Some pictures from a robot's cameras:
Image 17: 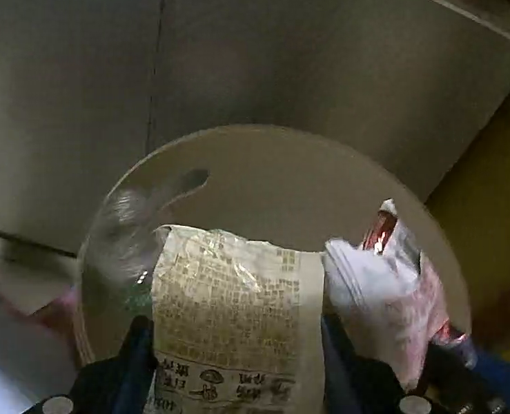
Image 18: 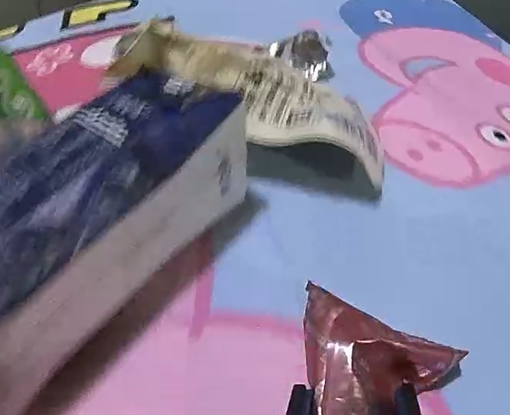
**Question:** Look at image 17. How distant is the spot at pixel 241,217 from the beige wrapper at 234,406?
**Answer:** About 0.206 m.

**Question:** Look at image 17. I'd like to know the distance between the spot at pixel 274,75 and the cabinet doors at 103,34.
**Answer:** About 0.181 m, straight-line.

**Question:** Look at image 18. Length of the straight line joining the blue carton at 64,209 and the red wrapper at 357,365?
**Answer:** roughly 0.086 m

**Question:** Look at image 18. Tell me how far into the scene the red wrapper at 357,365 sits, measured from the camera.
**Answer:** About 0.117 m from the camera.

